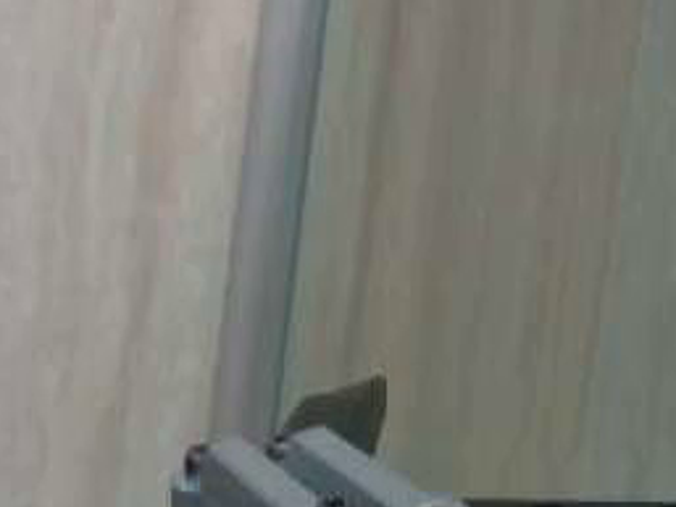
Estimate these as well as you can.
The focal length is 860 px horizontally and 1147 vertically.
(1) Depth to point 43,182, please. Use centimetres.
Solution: 55.1 centimetres
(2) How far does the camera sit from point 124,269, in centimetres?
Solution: 59.9 centimetres
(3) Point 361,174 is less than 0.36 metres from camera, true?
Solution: no
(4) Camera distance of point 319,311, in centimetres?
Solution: 67.9 centimetres
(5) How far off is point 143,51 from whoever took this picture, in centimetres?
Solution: 58.6 centimetres
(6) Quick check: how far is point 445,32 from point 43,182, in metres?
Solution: 0.260 metres
